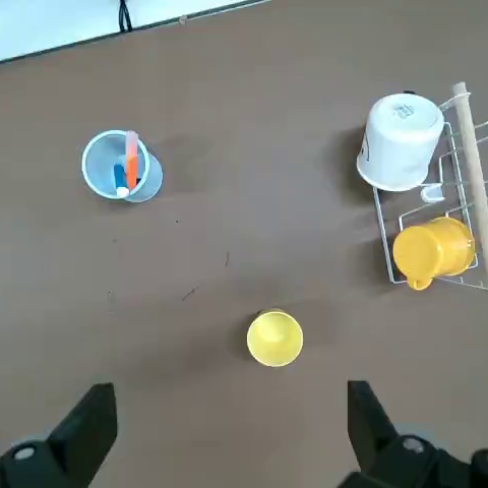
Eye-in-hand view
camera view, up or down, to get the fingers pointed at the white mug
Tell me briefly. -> Needs to go up.
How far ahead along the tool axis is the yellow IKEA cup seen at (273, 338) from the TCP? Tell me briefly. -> About 0.413 m.
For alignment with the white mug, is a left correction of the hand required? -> No.
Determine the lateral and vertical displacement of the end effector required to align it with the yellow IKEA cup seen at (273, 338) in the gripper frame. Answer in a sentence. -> You'd move 0.033 m right and 0.130 m down.
